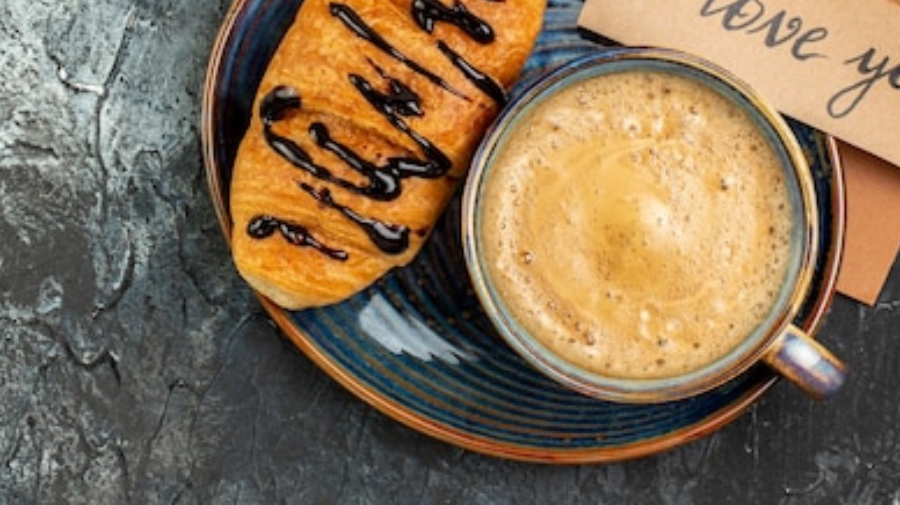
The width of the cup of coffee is 105 millimeters.
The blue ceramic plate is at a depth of 618 millimeters.
